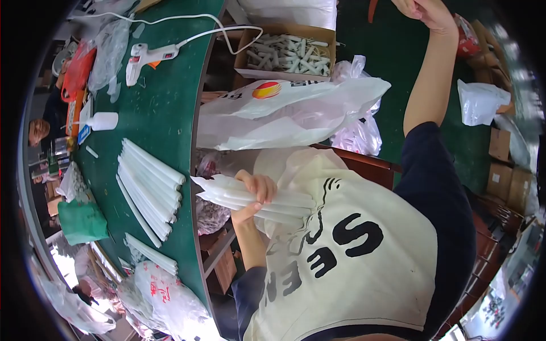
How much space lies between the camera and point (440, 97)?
171 millimetres

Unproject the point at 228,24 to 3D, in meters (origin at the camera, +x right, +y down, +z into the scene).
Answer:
(-0.329, -0.879, 0.711)

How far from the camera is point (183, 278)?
1.231 ft

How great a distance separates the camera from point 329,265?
6.70 inches

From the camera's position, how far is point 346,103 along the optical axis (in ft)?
1.867

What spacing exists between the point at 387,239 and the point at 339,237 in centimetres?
6.0

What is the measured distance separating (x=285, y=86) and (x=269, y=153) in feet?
0.705

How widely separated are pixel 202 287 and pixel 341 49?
1377 millimetres

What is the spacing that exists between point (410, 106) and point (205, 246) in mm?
1159

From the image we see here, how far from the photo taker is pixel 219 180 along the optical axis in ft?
0.760

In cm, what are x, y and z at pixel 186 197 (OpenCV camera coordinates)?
(-19.7, 5.0, 31.4)

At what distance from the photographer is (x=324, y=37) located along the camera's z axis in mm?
544

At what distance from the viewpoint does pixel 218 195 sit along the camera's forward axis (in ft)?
0.765

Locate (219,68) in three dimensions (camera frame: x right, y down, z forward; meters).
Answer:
(-0.358, -0.573, 0.792)

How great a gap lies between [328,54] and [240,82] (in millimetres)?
382

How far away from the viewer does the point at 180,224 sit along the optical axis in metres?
0.333

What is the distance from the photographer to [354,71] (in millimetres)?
619
